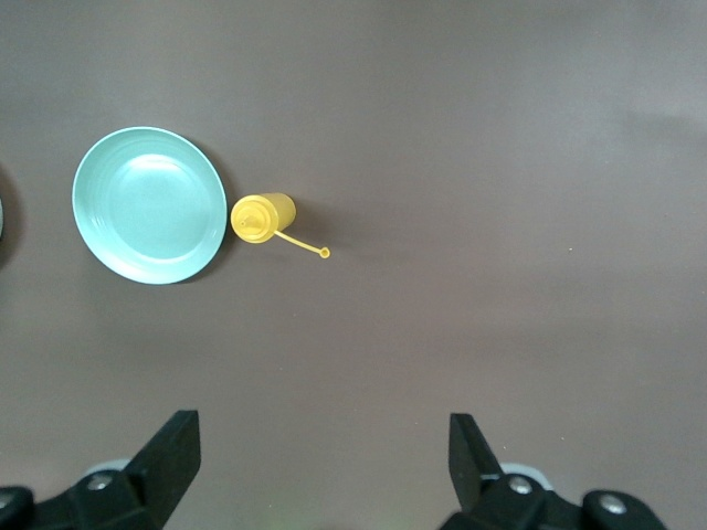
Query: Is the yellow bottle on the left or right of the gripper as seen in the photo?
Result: left
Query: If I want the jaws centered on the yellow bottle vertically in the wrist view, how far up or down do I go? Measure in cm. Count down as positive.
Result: -7.9
